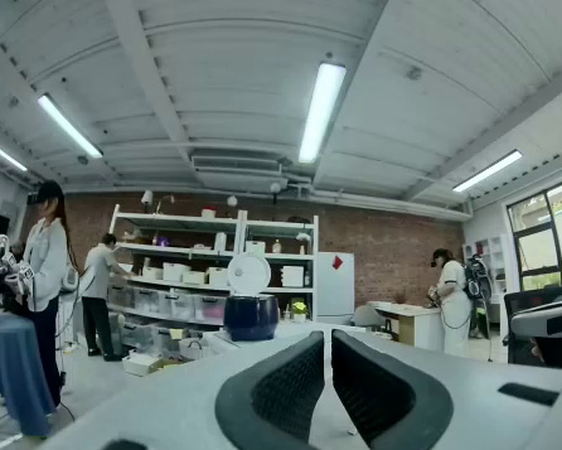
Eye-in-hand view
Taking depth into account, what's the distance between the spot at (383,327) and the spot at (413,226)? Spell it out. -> two hundred twenty-five centimetres
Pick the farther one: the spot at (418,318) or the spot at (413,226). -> the spot at (413,226)
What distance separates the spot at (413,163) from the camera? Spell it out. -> two hundred forty centimetres
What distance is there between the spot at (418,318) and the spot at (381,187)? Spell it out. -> two hundred forty-eight centimetres
